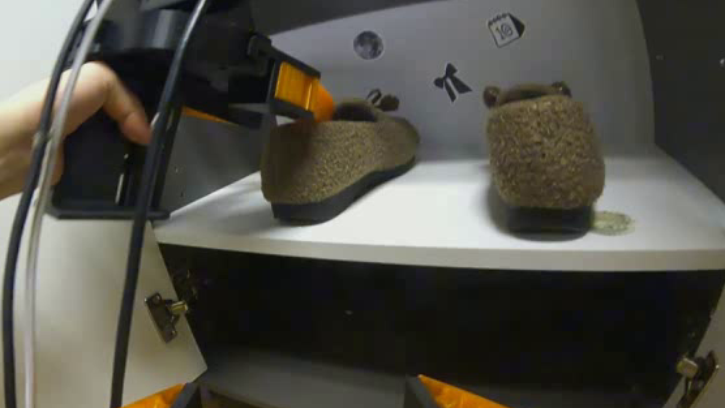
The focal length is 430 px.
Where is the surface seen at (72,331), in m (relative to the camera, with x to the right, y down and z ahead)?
(-0.240, 0.125, 0.276)

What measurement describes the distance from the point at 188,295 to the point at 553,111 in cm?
38.5

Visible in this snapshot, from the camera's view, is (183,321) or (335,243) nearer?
(335,243)

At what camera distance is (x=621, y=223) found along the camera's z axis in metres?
0.24

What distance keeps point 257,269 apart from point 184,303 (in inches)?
5.75

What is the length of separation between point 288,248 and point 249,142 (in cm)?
27.4

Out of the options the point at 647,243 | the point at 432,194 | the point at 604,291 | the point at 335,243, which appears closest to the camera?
the point at 647,243

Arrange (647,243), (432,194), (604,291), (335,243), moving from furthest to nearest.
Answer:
(604,291), (432,194), (335,243), (647,243)

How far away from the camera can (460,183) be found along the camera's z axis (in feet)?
1.24

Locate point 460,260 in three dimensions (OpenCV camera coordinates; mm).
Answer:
(61, 39, 251)

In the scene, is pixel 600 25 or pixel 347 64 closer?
pixel 600 25

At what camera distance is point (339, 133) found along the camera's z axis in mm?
324

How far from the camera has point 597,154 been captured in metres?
0.22

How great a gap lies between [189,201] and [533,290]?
1.441ft

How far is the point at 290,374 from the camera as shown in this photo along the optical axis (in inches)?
16.07

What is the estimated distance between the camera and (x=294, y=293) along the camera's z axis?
1.890 feet

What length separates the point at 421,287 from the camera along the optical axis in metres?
0.56

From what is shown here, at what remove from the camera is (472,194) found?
0.34m

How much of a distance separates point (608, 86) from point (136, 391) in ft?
2.04

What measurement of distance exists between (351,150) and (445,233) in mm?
112

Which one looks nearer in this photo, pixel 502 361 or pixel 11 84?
pixel 11 84

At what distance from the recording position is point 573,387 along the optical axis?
32.4 centimetres

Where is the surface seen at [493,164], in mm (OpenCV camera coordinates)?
(81, -27, 249)
